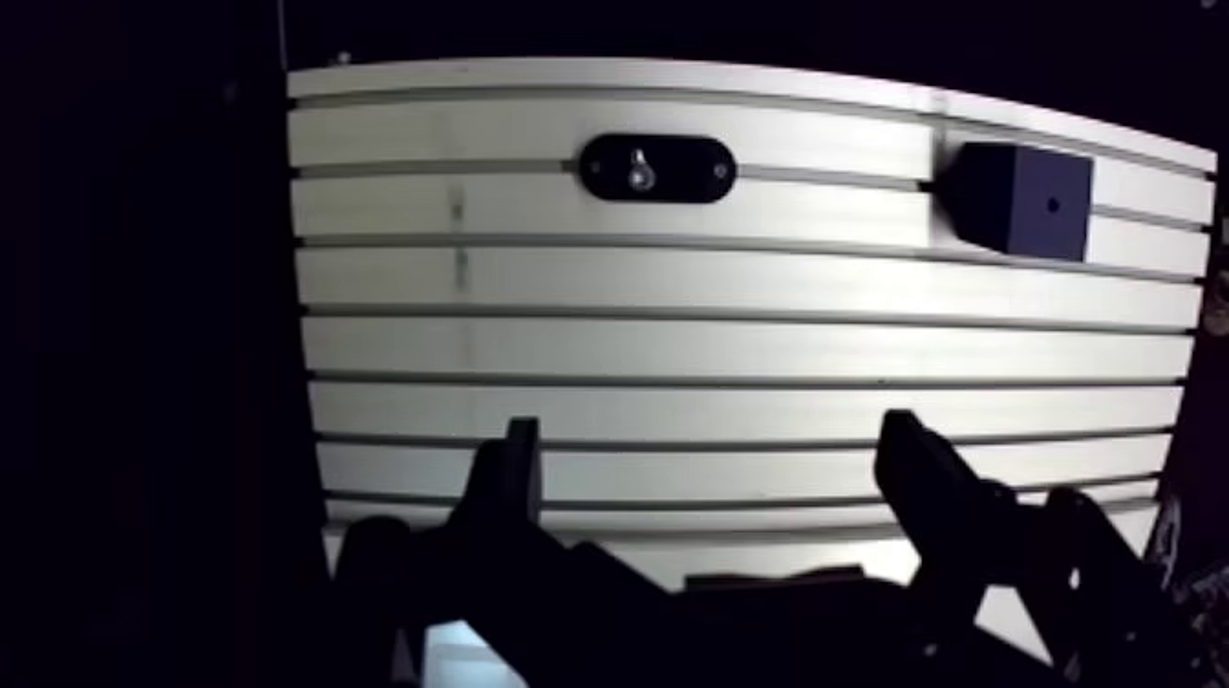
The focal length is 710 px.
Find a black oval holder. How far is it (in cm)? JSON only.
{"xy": [686, 171], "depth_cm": 44.8}
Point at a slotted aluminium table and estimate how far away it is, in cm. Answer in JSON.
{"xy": [732, 348], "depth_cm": 49.6}
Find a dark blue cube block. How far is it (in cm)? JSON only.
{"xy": [1025, 198], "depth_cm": 39.2}
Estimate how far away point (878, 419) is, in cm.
51.0
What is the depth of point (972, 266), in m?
0.477
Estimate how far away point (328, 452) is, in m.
0.518
